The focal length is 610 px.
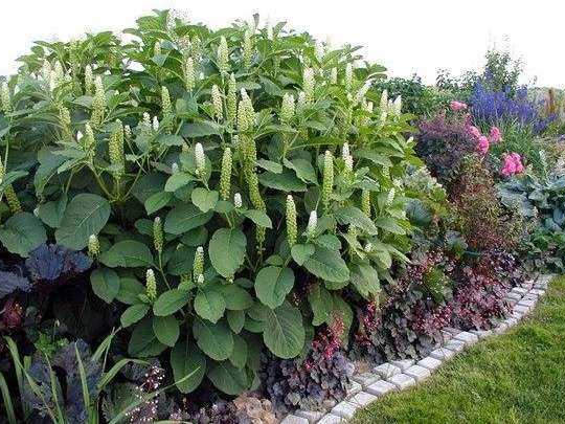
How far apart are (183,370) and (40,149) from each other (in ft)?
4.09

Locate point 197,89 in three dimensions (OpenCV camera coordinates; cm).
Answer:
(-42, -60, 297)

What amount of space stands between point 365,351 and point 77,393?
77.0 inches

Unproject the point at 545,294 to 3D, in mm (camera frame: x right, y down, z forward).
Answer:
(2124, 667, 4913)

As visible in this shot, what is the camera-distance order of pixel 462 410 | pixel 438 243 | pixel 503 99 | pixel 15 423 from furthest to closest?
pixel 503 99 > pixel 438 243 > pixel 462 410 > pixel 15 423

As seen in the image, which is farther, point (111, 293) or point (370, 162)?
point (370, 162)

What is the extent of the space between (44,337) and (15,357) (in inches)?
4.5

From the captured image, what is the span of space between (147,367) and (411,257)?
2081 millimetres

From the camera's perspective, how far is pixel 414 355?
146 inches

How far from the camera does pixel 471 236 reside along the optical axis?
4707mm

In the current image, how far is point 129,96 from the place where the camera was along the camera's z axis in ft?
9.74

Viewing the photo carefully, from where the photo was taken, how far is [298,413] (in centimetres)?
296

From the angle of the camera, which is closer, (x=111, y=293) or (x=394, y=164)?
(x=111, y=293)

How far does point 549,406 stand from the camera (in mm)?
3214

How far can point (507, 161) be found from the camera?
649 cm

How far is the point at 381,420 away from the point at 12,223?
1.97 m

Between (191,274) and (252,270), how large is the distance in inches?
12.7

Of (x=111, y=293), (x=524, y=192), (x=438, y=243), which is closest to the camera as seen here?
(x=111, y=293)

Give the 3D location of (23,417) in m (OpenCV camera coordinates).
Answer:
(-0.95, 0.75, 2.21)

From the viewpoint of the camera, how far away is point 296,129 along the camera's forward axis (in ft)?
9.24

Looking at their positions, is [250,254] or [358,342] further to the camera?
[358,342]

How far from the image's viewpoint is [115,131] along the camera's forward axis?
2.53m

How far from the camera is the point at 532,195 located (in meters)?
5.79
